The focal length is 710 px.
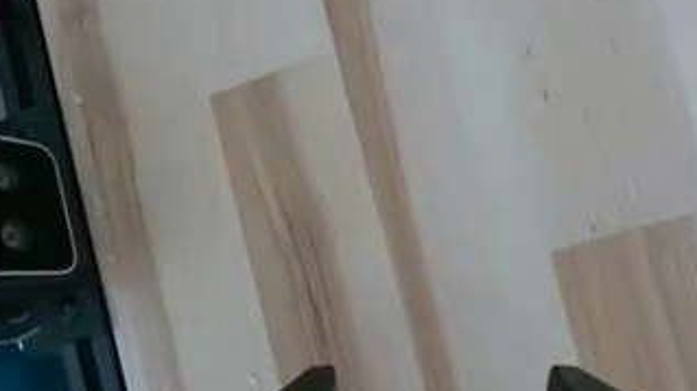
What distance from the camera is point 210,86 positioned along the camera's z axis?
0.230m

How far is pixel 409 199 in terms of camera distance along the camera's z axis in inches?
8.08

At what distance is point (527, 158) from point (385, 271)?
0.051 metres

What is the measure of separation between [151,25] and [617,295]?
166 millimetres

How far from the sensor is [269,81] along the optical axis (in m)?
0.223

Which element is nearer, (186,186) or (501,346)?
(501,346)

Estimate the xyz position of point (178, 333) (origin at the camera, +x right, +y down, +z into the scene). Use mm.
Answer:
(-55, 44, 228)

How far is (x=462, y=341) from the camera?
0.644 ft

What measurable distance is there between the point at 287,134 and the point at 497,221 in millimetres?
69

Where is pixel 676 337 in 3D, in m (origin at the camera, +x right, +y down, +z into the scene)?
(0.085, 0.036, 0.177)

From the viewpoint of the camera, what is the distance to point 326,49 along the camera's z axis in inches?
8.58

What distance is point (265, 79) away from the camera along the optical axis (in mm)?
224

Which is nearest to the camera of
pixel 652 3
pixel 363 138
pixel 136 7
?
pixel 652 3

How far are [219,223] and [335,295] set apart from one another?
4.5 centimetres

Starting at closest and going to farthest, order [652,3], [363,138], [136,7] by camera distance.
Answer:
[652,3], [363,138], [136,7]

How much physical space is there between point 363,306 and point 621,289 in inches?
2.83

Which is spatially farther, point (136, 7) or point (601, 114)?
point (136, 7)

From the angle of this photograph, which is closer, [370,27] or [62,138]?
[370,27]

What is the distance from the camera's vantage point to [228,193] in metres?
0.225

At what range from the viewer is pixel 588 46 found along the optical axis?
0.192 meters

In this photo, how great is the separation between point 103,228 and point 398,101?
108mm

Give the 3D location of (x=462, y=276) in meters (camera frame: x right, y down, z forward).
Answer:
(0.032, 0.023, 0.198)

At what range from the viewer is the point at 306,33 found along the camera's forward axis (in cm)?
22.1
